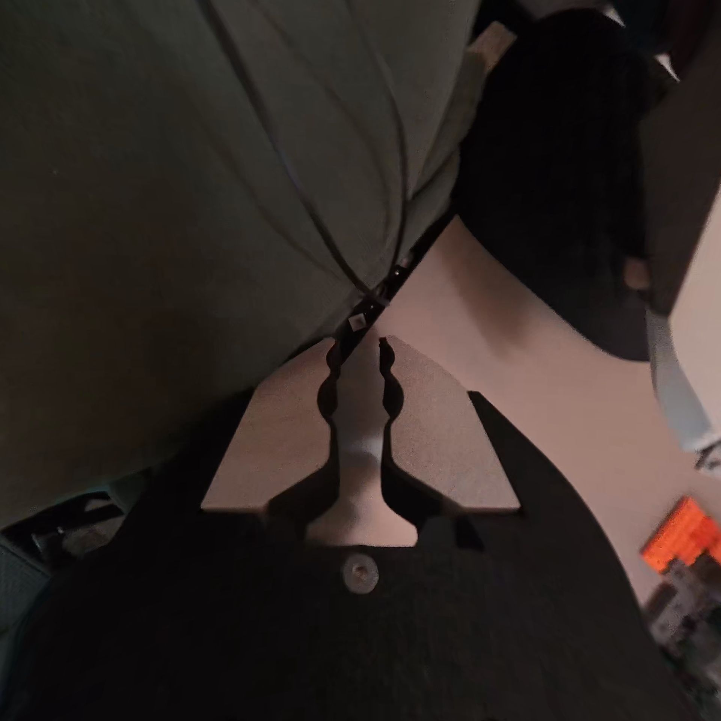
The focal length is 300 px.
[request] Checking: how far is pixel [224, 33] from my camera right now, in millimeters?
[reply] 61
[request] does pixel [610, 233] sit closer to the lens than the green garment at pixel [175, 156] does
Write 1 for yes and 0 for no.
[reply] 0
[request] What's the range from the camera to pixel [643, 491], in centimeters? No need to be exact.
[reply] 19
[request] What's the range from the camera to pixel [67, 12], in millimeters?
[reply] 53
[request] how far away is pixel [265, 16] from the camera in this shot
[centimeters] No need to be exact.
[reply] 6
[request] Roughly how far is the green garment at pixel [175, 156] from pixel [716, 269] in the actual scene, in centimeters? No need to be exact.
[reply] 13
